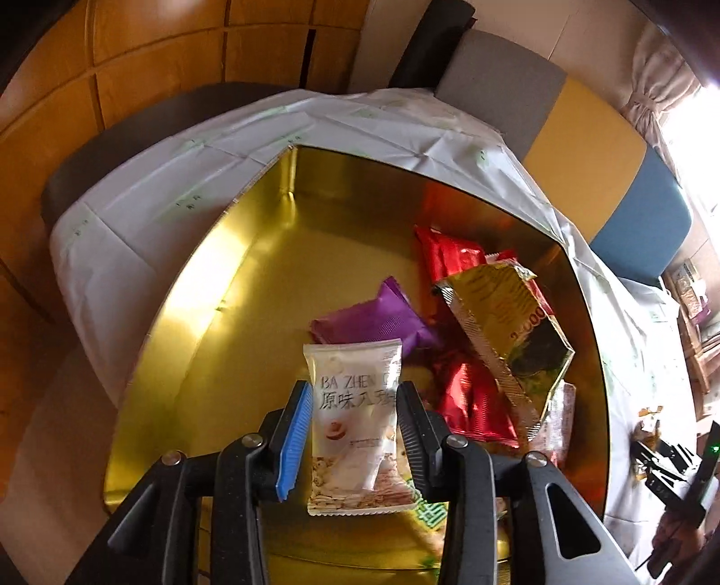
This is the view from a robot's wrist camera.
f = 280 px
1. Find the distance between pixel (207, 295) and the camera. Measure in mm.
~148 mm
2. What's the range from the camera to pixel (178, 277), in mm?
~113 mm
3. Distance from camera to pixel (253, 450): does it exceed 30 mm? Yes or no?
yes
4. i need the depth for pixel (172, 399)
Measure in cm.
~12.5 cm
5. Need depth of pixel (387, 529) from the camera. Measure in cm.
~11.8 cm
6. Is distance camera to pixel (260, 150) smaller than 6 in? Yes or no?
no
